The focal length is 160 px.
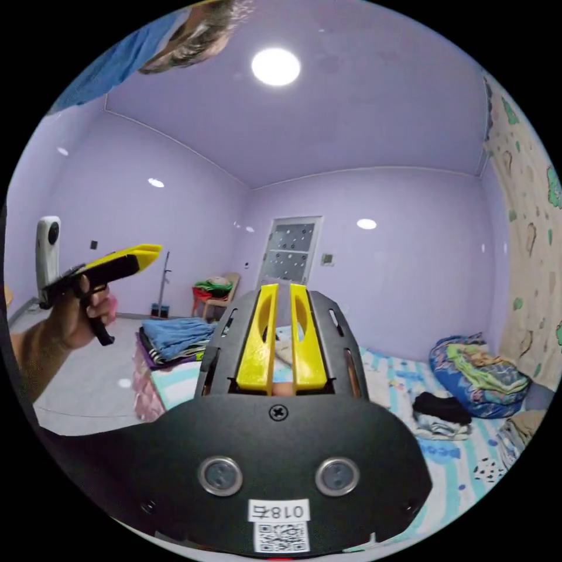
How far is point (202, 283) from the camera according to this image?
7.139ft

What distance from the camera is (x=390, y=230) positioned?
1.361m

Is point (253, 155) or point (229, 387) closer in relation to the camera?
point (229, 387)

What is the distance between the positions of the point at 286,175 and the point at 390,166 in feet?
4.813

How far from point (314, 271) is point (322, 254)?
8.34 inches

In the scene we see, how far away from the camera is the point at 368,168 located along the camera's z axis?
153.1cm

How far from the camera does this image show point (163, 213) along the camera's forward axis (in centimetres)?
173.6

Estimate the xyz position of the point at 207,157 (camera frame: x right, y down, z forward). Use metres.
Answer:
(-1.189, -2.046, 1.976)

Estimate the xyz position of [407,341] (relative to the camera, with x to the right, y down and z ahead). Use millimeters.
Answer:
(1095, 467, 1161)

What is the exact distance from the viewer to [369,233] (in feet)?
4.877

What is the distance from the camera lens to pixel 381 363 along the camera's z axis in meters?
1.006

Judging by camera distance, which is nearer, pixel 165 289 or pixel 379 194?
pixel 379 194

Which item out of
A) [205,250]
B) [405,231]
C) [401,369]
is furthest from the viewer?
[205,250]

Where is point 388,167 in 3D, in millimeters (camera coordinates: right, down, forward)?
(1229, -1391, 1384)

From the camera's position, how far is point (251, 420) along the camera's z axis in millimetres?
42

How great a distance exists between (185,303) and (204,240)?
98.4cm

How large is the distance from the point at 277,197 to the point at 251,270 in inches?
47.15

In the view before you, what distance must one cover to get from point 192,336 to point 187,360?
105 mm

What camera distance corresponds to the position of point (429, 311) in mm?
1090

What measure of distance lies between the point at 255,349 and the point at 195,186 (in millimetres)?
2773

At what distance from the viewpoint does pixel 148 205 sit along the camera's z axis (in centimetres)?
156.3

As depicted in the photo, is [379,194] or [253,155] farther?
[253,155]

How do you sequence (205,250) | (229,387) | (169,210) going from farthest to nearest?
(205,250)
(169,210)
(229,387)
